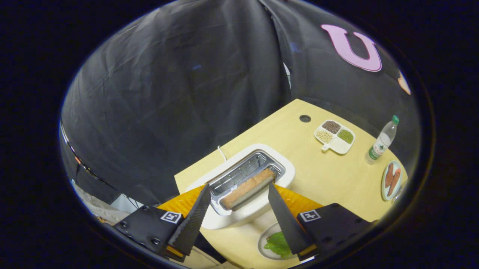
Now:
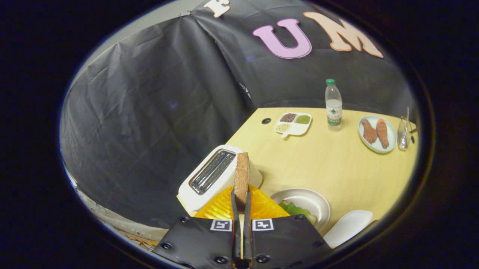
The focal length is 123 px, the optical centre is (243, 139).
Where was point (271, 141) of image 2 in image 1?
[307, 146]
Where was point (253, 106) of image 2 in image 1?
[291, 93]
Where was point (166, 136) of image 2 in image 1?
[181, 101]
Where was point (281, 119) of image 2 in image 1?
[324, 125]
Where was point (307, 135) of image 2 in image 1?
[345, 156]
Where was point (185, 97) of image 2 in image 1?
[218, 61]
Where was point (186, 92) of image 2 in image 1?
[221, 55]
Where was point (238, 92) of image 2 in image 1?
[280, 72]
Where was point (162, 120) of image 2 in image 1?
[181, 82]
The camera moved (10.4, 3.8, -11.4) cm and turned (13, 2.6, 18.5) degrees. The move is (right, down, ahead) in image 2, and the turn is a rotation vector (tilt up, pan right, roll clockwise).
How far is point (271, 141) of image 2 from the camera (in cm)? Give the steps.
Match in image 1: (307, 146)
Lens distortion: too large to triangulate
Depth ~ 51.5 cm
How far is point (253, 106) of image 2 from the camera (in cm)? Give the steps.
Match in image 1: (291, 93)
Lens distortion: too large to triangulate
Depth ~ 93.2 cm
